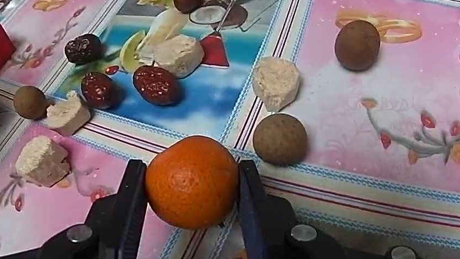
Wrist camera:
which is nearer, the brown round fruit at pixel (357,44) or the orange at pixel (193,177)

The orange is closest.

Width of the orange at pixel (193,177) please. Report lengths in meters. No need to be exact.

It's about 0.03 meters across.

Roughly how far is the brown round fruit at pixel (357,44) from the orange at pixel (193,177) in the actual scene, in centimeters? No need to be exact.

The distance is about 10 centimeters.

